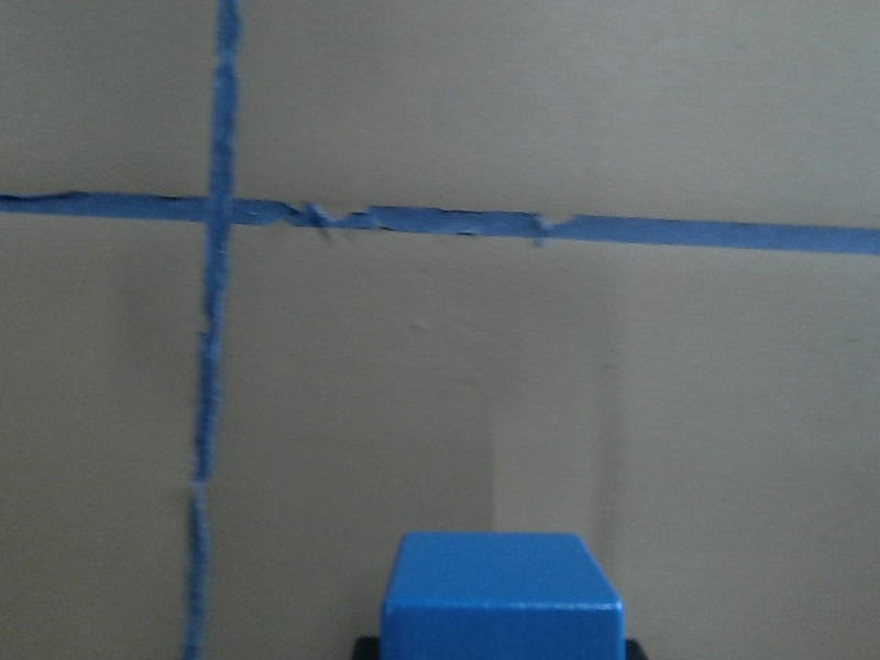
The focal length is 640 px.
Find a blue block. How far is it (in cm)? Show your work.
Position in the image: (472, 594)
Opposite edges: (385, 596), (618, 596)
Size in pixels = 618 − 385 = 233 px
Real size ≈ 5.2 cm
Distance = focal length × real size / size in pixels = 640 × 5.2 / 233 = 14.3 cm
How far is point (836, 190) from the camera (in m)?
0.247
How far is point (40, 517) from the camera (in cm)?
24.6
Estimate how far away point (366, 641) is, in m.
0.186
